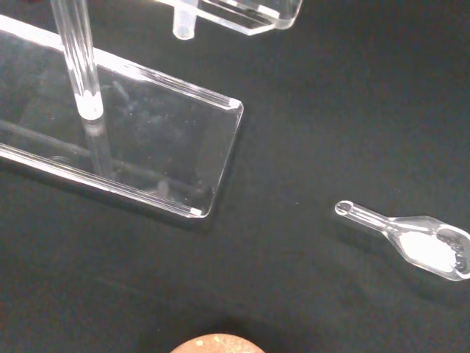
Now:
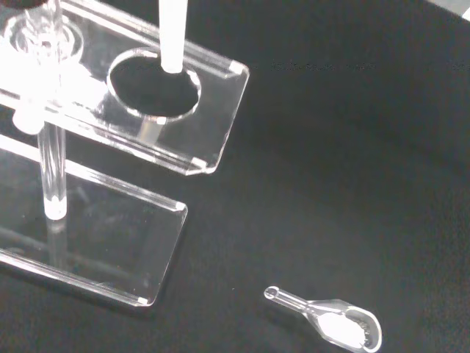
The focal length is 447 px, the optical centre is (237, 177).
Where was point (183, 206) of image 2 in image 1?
[238, 103]
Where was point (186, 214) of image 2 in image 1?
[241, 112]
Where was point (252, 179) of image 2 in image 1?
[321, 72]
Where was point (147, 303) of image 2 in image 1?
[201, 214]
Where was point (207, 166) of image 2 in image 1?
[281, 18]
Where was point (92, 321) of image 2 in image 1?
[140, 233]
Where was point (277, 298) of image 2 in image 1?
[350, 215]
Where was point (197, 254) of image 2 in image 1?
[256, 162]
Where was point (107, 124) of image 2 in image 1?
out of view
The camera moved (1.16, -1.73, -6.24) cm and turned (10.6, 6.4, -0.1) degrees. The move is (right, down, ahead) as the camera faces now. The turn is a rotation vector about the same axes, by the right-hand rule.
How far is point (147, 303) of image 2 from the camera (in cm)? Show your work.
Match in image 1: (201, 214)
Lens distortion: small
With the camera's turn undone = (201, 214) rotated by (-10.6, -6.4, 0.1) degrees = (148, 301)
Parallax in y = 301 - 303 = -2 px, too small to triangulate
Estimated depth ≈ 35.4 cm
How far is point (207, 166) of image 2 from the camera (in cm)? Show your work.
Match in image 1: (281, 18)
Lens distortion: small
With the camera's turn undone = (281, 18) rotated by (-10.6, -6.4, 0.1) degrees = (230, 107)
Parallax in y = 107 - 166 = -59 px
Pixels from centre = 107 - 177 = -70 px
Depth = (focal length · move down - pixels from centre · move ahead) / parallax = (447 · (-1.73) - (-70) · (-6.24)) / (-59) = (-773.31 - 436.8) / (-59) = -1210.11 / (-59) = 20.5 cm
